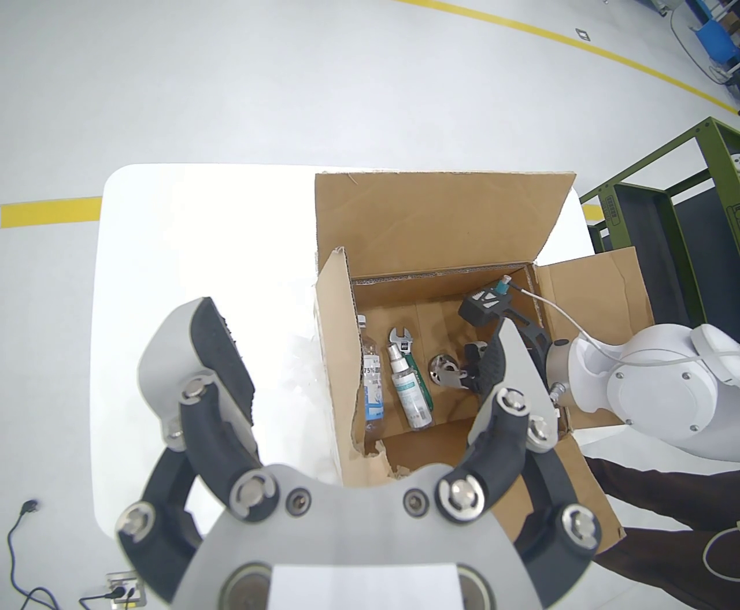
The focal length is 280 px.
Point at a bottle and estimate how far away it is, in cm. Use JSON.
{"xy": [417, 412], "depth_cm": 43.6}
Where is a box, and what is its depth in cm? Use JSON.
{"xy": [404, 244], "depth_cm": 31.0}
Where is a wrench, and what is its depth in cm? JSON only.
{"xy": [404, 342], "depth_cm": 48.3}
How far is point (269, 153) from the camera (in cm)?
119.6
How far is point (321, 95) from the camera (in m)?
1.315
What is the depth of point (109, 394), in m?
0.383
